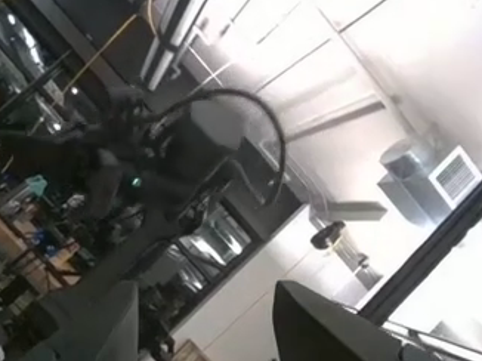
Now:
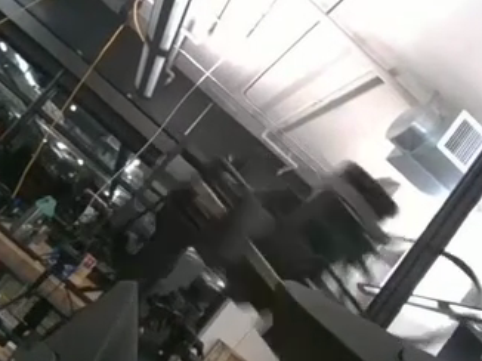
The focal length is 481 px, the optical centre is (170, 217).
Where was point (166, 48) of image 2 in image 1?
[176, 43]
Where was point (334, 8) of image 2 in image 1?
[347, 28]
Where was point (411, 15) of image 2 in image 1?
[421, 45]
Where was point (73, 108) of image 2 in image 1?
[74, 91]
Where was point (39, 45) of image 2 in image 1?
[48, 22]
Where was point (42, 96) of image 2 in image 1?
[44, 75]
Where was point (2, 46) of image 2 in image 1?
[10, 19]
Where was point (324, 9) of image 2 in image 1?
[337, 28]
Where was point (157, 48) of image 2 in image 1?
[167, 42]
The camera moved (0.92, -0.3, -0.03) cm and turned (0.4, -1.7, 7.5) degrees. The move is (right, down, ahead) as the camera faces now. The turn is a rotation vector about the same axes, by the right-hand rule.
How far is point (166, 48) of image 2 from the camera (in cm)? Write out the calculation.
Match in image 1: (176, 43)
Lens distortion: small
Without the rotation = (176, 43) rotated by (-0.4, 1.7, -7.5) degrees = (168, 47)
Shift in x = 168 − 166 = 2 px, too small to triangulate
Depth ≈ 338.2 cm
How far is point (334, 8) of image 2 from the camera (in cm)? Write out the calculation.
Match in image 1: (347, 28)
Lens distortion: small
Without the rotation = (347, 28) rotated by (-0.4, 1.7, -7.5) degrees = (336, 7)
Shift in x = 336 − 334 = 2 px, too small to triangulate
Depth ≈ 274.1 cm
